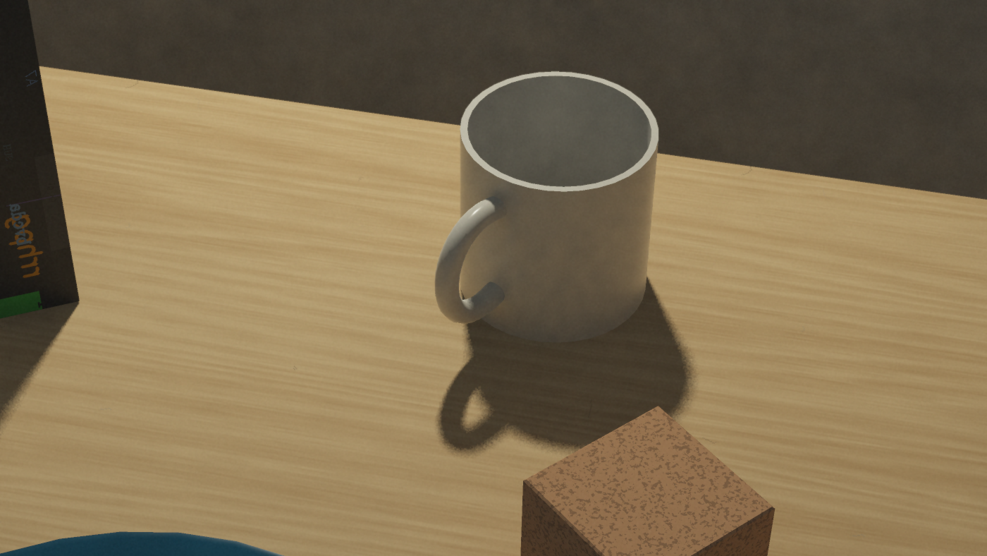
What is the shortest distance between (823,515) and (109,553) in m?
0.273

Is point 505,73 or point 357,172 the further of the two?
point 505,73

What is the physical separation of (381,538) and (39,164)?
0.208m

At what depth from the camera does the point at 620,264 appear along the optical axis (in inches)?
31.80

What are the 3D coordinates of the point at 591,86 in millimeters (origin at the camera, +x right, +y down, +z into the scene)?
(42, -82, 829)

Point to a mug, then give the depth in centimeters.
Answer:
[551, 233], 78.5 centimeters

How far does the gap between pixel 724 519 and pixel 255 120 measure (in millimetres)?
382

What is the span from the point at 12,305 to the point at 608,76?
52.2cm

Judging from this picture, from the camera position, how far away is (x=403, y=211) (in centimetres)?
88.9

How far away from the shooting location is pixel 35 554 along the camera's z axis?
0.703m

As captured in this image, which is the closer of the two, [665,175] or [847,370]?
[847,370]

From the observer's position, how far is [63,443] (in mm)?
776

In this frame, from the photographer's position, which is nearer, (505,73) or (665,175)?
(665,175)

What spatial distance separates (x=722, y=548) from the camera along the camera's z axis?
0.649 m

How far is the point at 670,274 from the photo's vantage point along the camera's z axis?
85.9 cm

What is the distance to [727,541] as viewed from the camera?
2.125ft

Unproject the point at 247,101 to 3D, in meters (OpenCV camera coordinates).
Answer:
(-0.121, -0.087, 0.952)

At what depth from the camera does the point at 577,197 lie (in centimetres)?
77.3
